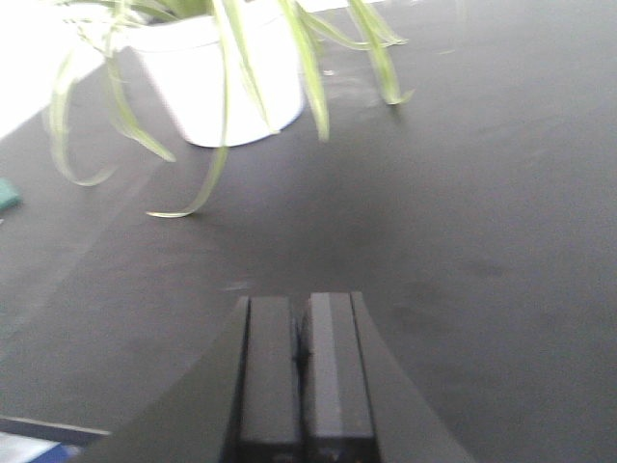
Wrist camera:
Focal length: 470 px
Question: I need to know: is point (228, 283) over 50 cm from the camera? (yes/no)
Answer: no

Question: I need to know: is point (49, 126) over 200 cm from the camera? (yes/no)
Answer: no

Question: I need to know: is point (137, 19) over 90 cm from the camera? (yes/no)
Answer: no

Question: I need to know: is point (157, 70) over 20 cm from the camera? (yes/no)
Answer: yes

Question: I need to know: is point (265, 302) over 20 cm from the camera? (yes/no)
Answer: no

Question: I need to know: is point (146, 43) over 60 cm from the camera? (yes/no)
Answer: no

Question: What's the camera depth reading for point (416, 139), in cm?
Answer: 42.9 cm

